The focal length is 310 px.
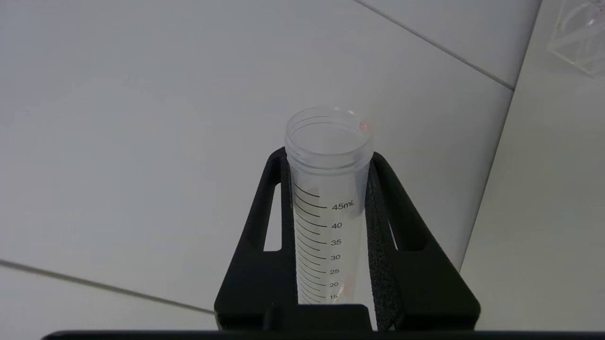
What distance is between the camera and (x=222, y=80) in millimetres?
309

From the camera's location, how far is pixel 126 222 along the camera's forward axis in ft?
0.963

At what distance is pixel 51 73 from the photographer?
267 mm

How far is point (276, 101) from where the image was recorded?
327 millimetres

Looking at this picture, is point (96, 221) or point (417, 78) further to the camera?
point (417, 78)

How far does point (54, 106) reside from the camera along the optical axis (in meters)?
0.270

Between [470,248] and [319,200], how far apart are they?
38.8cm

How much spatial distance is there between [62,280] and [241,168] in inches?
7.71

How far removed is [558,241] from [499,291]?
8.8 centimetres

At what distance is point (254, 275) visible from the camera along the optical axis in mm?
72

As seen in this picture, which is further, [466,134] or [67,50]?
[466,134]

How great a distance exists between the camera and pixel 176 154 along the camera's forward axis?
0.302 meters

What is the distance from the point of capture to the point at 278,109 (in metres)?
0.329

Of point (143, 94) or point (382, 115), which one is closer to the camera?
point (143, 94)

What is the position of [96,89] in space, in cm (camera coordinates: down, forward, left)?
(-7.2, 27.8, 18.6)

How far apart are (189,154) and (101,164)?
0.079 meters

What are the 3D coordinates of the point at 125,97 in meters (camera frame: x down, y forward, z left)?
(-0.067, 0.285, 0.164)
